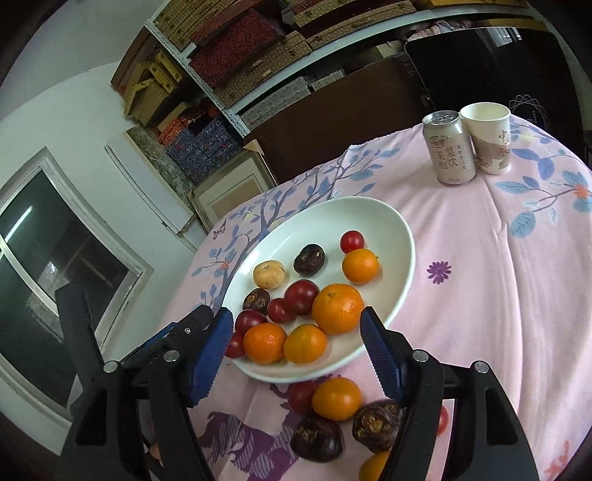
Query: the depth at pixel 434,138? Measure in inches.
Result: roughly 8.5 in
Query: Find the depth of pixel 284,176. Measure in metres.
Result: roughly 1.158 m
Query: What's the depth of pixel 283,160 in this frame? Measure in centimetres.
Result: roughly 110.5 cm
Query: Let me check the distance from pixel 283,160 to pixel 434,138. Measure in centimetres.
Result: roughly 98.0 cm
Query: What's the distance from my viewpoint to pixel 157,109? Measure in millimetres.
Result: roughly 1058 mm
